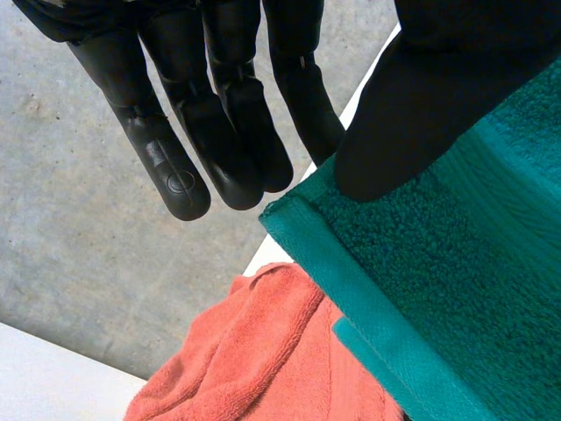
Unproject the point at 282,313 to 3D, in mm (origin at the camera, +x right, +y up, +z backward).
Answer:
(1, -82, -281)

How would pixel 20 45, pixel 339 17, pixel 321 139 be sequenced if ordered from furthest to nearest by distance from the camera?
pixel 339 17
pixel 20 45
pixel 321 139

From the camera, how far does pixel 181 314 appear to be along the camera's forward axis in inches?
23.82

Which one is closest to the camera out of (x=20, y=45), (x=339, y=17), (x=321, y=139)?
(x=321, y=139)

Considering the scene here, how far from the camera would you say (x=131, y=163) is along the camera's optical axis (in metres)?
0.55

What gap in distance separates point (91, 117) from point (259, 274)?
0.39 metres

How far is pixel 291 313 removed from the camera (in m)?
0.28

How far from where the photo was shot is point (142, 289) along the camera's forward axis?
583 millimetres

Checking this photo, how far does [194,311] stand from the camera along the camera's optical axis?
1.997 ft

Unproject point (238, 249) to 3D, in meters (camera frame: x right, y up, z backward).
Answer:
(-0.075, -0.064, -0.608)

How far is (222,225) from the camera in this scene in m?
0.59

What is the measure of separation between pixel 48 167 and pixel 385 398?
56.4cm

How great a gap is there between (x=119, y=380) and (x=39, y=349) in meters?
0.13

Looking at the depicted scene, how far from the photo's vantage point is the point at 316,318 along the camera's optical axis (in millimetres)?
262

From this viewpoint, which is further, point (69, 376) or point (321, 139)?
point (69, 376)

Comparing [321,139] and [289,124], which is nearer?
[321,139]

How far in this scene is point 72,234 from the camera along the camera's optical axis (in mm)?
545

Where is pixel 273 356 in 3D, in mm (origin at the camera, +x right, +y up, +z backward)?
(-6, -109, -261)

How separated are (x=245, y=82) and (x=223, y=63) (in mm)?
11

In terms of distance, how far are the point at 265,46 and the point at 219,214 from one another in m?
0.29

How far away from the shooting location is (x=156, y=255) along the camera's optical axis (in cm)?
57.9

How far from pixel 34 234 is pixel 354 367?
544 mm

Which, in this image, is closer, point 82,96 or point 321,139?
point 321,139
